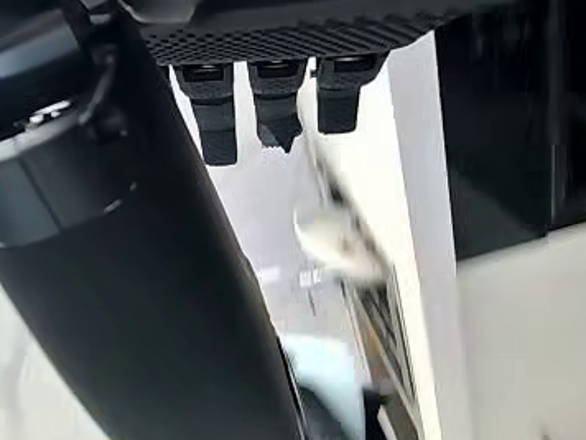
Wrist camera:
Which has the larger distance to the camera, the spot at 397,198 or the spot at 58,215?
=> the spot at 397,198
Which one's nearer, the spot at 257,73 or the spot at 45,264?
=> the spot at 45,264
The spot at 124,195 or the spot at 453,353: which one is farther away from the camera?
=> the spot at 453,353
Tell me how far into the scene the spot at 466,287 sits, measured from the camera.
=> 59 cm
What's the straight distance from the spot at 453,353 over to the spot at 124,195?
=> 64 cm
